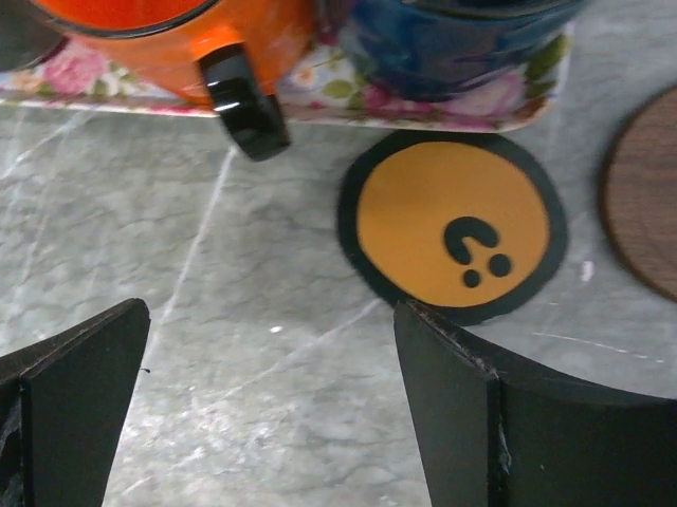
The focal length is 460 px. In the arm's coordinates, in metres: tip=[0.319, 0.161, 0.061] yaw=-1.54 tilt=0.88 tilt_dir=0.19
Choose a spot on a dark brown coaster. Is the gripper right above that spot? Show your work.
Dark brown coaster: at (663, 203)
Where the gripper would land: (297, 294)
Gap right in the image: about 0.142 m
Gap up in the image: about 0.038 m
Image right, in the arm's axes = (cos(yaw), sin(yaw)) = (cos(-1.54), sin(-1.54)) = (0.031, -1.000)
Image up, in the arm's axes = (-sin(yaw), cos(yaw)) = (1.000, 0.031)
Move = gap right * image right + gap up * image up = 0.142 * (0.031, -1.000) + 0.038 * (1.000, 0.031) = (0.042, -0.141) m
New position = tip + move = (0.319, 0.161) + (0.042, -0.141) = (0.361, 0.020) m
Distance to move = sqrt(0.042^2 + (-0.141)^2) = 0.147 m
Lined up (within 0.02 m)? 0.147 >= 0.02, so no
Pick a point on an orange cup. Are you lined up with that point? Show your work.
Orange cup: at (212, 48)
Where the gripper would land: (297, 294)
Gap right in the image: about -0.010 m
Gap up in the image: about 0.074 m
Image right, in the arm's axes = (cos(yaw), sin(yaw)) = (cos(-1.54), sin(-1.54)) = (0.031, -1.000)
Image up, in the arm's axes = (-sin(yaw), cos(yaw)) = (1.000, 0.031)
Move = gap right * image right + gap up * image up = -0.010 * (0.031, -1.000) + 0.074 * (1.000, 0.031) = (0.074, 0.012) m
New position = tip + move = (0.319, 0.161) + (0.074, 0.012) = (0.393, 0.173) m
Distance to move = sqrt(0.074^2 + 0.012^2) = 0.075 m
Lined up (within 0.02 m)? 0.075 >= 0.02, so no
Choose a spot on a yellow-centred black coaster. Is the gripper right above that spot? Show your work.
Yellow-centred black coaster: at (455, 235)
Where the gripper would land: (297, 294)
Gap right in the image: about 0.066 m
Gap up in the image: about 0.026 m
Image right, in the arm's axes = (cos(yaw), sin(yaw)) = (cos(-1.54), sin(-1.54)) = (0.031, -1.000)
Image up, in the arm's axes = (-sin(yaw), cos(yaw)) = (1.000, 0.031)
Move = gap right * image right + gap up * image up = 0.066 * (0.031, -1.000) + 0.026 * (1.000, 0.031) = (0.028, -0.065) m
New position = tip + move = (0.319, 0.161) + (0.028, -0.065) = (0.347, 0.096) m
Distance to move = sqrt(0.028^2 + (-0.065)^2) = 0.071 m
Lined up (within 0.02 m)? 0.071 >= 0.02, so no
